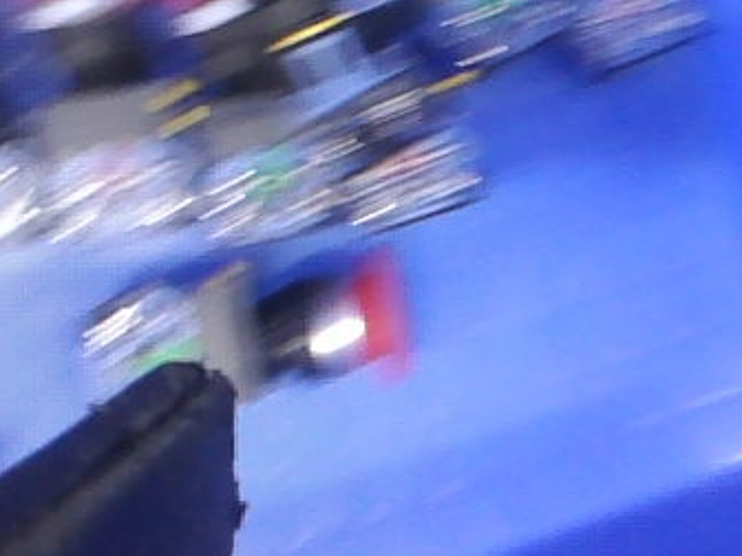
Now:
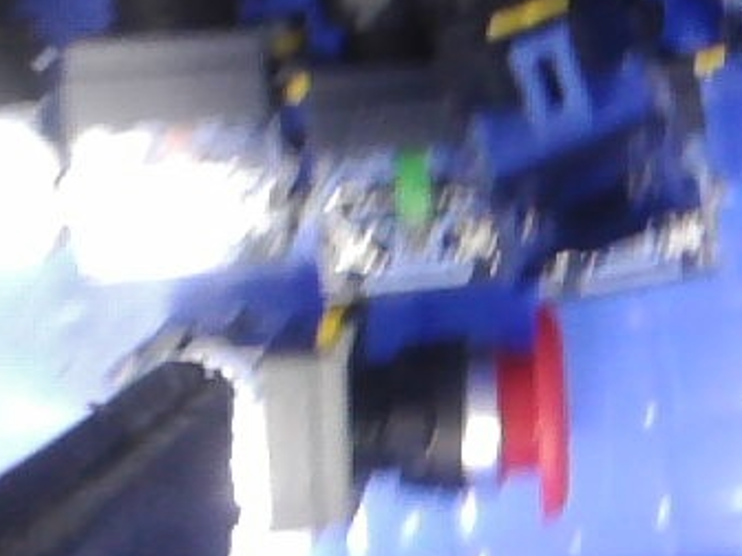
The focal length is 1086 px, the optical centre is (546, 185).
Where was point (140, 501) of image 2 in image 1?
on the gripper
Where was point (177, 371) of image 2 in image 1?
on the gripper
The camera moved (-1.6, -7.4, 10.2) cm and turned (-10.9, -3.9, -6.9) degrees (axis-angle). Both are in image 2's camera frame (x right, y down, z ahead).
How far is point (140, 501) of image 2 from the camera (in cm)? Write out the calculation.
Same point in image 1: it moves with the camera, so can't triangulate
Depth by eye ≈ 9.2 cm
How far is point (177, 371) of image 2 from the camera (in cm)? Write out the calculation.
Same point in image 1: it moves with the camera, so can't triangulate
Depth by eye ≈ 10.8 cm
